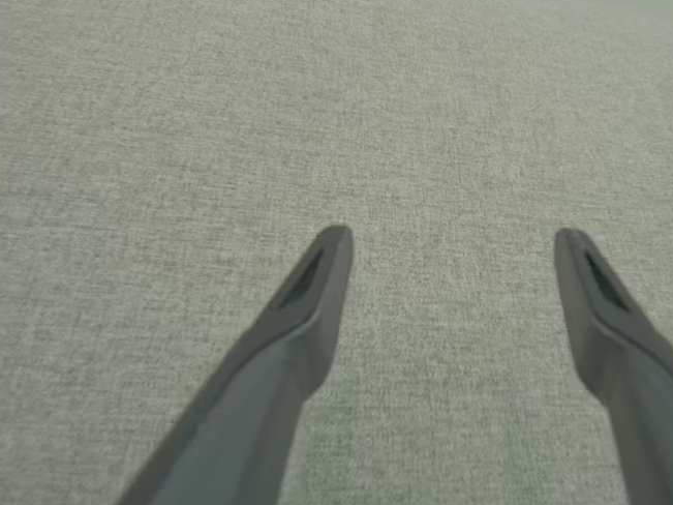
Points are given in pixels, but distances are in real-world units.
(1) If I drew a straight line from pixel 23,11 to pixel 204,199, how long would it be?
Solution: ~14cm
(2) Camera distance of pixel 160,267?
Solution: ~16cm
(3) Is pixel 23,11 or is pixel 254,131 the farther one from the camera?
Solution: pixel 23,11
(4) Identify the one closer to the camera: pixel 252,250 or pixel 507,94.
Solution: pixel 252,250
